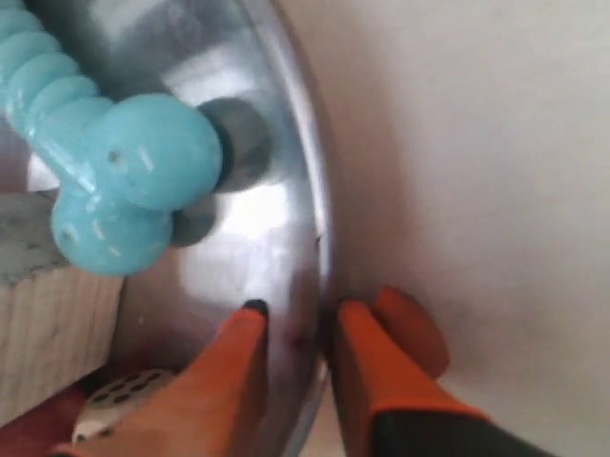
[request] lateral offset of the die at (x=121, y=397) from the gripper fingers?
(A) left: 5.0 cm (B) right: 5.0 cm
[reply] (A) left: 5.0 cm
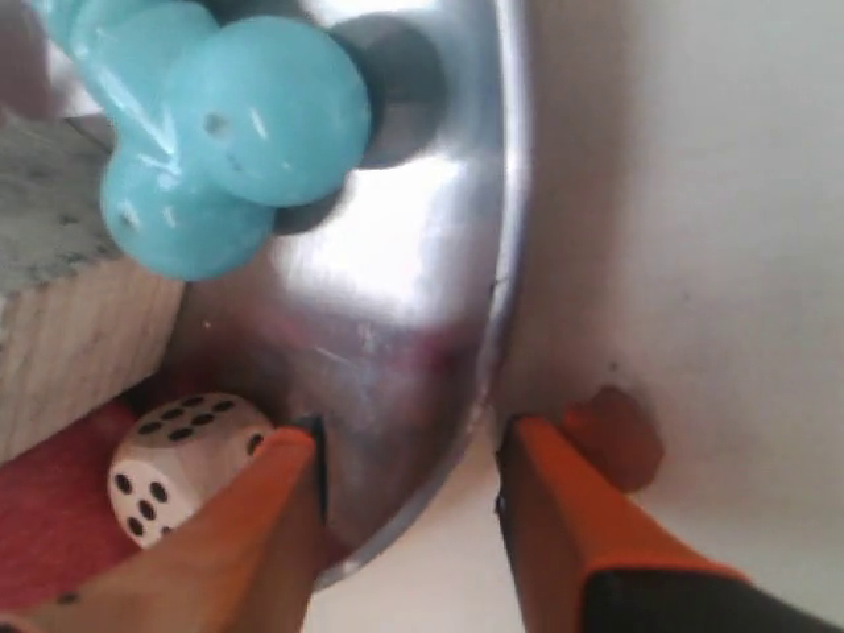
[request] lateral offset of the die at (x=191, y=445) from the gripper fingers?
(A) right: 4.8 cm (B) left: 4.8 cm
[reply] (B) left: 4.8 cm
